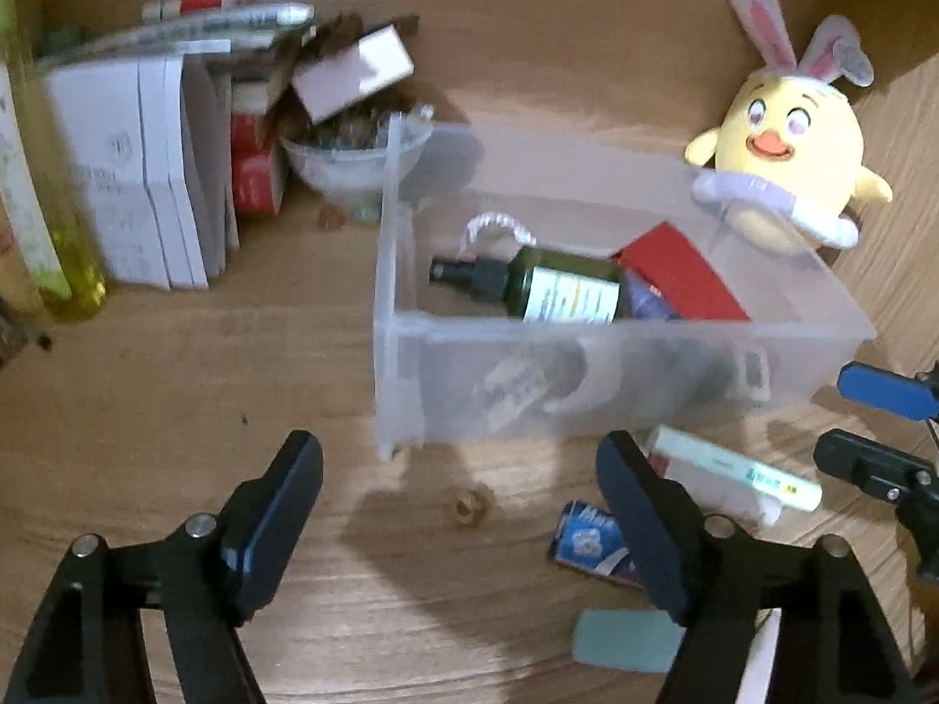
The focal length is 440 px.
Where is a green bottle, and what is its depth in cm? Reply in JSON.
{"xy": [545, 284], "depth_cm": 19.5}
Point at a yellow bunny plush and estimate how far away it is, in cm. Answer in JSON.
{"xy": [788, 145], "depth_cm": 26.8}
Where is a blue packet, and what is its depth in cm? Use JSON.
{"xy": [588, 543], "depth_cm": 14.5}
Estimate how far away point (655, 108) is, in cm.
36.0
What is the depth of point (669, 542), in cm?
6.8
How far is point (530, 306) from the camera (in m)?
0.198
